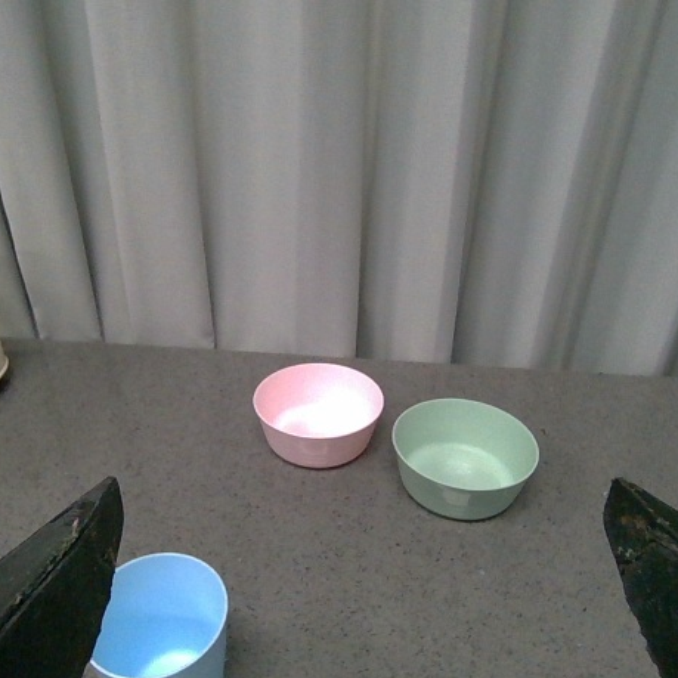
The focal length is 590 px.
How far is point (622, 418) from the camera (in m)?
0.590
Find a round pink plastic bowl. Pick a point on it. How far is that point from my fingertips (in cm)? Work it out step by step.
Where the fingertips would meet: pixel (349, 493), depth ≈ 10.0 cm
Round pink plastic bowl: pixel (318, 409), depth ≈ 59.4 cm
Forward = object depth − fingertip depth = 59.4 − 10.0 = 49.4 cm
Right of the fingertips ≈ 0.7 cm
Down from the fingertips ≈ 2.6 cm
Distance = √(forward² + right² + down²) = √(49.4² + 0.7² + 2.6²) = 49.5 cm
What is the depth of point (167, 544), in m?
0.451
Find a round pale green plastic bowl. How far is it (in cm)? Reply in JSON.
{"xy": [468, 457], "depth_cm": 52.9}
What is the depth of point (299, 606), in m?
0.402
